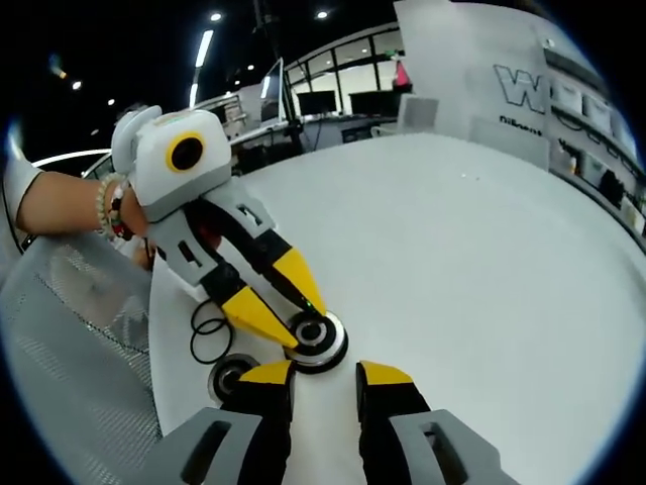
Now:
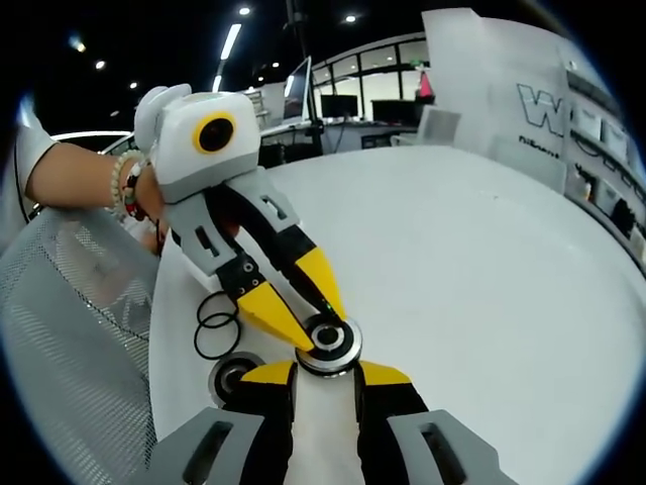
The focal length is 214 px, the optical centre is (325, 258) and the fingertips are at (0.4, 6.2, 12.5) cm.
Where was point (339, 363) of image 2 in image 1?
[324, 357]
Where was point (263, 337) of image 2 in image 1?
[254, 339]
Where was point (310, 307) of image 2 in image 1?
[293, 306]
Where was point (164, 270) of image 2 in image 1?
[156, 284]
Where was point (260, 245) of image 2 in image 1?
[241, 251]
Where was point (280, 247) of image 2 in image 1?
[258, 251]
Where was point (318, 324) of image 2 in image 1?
[301, 322]
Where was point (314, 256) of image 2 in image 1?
[290, 257]
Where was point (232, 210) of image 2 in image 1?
[211, 222]
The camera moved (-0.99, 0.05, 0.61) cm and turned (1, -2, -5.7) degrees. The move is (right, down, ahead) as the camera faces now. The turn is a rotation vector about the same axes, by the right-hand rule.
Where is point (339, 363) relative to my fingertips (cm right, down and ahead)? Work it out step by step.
In image 1: (324, 357)
Lens distortion: too large to triangulate
Estimated depth: about 11.2 cm
Right of the camera: about 0.8 cm
Down from the camera: about 6.1 cm
From the fingertips = (right, down, depth) - fingertips = (0.8, 6.1, 11.2) - (0.4, 6.2, 12.5) = (0.4, -0.1, -1.3) cm
Between the fingers? yes
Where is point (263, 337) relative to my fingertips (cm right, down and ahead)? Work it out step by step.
In image 1: (254, 339)
Lens distortion: small
With the camera's turn undone = (254, 339) rotated by (-1, 2, 5.7) degrees = (254, 335)
Parallax in x = 254 - 263 = -9 px, too small to triangulate
Estimated depth: about 14.7 cm
Right of the camera: about -4.6 cm
Down from the camera: about 5.9 cm
From the fingertips = (right, down, depth) - fingertips = (-4.6, 5.9, 14.7) - (0.4, 6.2, 12.5) = (-5.0, -0.3, 2.2) cm
Between the fingers? no
